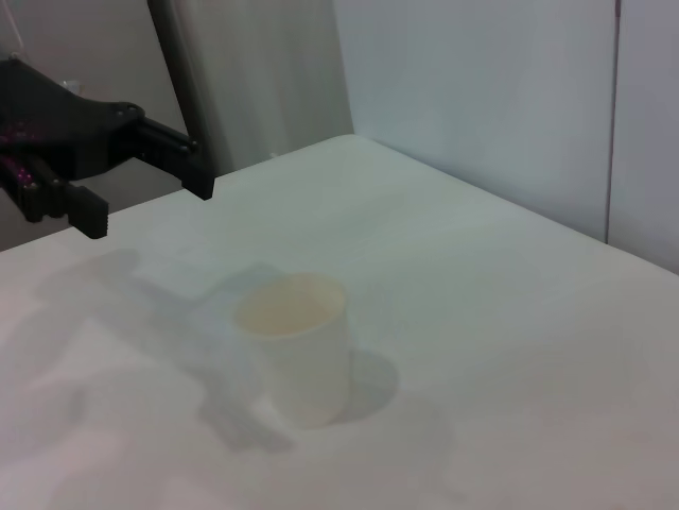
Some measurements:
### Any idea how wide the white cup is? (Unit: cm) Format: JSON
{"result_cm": 5.9}

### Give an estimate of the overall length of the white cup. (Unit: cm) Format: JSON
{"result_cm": 9.6}

